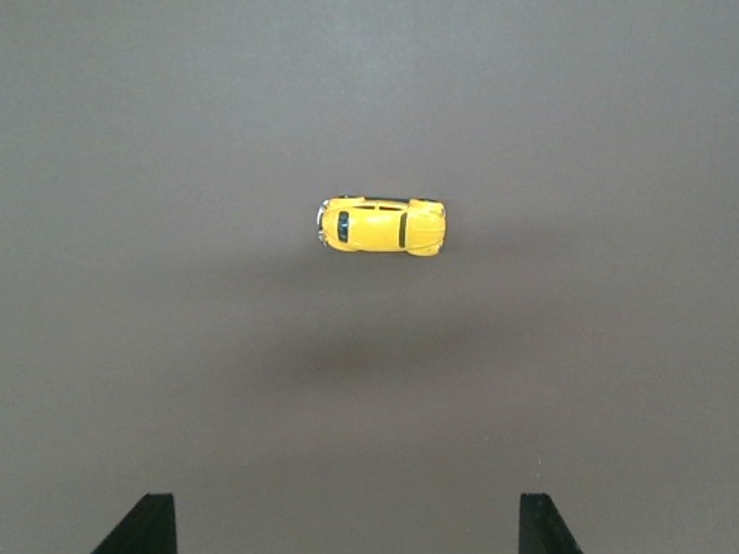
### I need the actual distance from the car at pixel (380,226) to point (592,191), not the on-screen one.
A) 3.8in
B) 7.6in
B)

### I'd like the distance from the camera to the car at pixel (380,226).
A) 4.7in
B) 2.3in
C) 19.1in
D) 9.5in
C)

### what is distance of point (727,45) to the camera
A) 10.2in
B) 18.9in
B)

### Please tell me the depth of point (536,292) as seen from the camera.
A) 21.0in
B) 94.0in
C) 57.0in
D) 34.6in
A)

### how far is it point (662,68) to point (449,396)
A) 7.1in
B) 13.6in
B)

